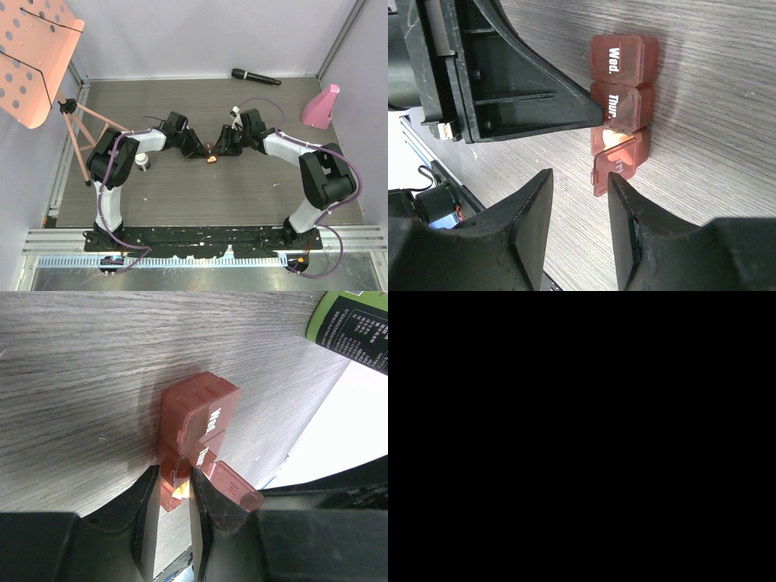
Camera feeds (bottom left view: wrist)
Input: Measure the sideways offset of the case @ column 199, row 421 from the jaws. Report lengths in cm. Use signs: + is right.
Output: 1.4
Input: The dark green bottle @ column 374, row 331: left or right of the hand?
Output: right
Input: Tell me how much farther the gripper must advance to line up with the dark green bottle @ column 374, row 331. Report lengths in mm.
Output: 96
